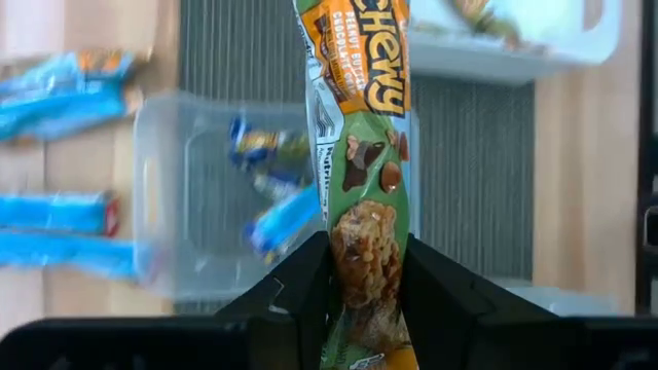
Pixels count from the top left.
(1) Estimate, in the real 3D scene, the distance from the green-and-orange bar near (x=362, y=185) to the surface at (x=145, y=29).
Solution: 12 inches
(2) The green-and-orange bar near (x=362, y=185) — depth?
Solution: 3 inches
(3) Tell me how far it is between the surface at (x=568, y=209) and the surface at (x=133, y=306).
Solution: 17 inches
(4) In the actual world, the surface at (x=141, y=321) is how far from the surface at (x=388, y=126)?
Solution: 3 inches
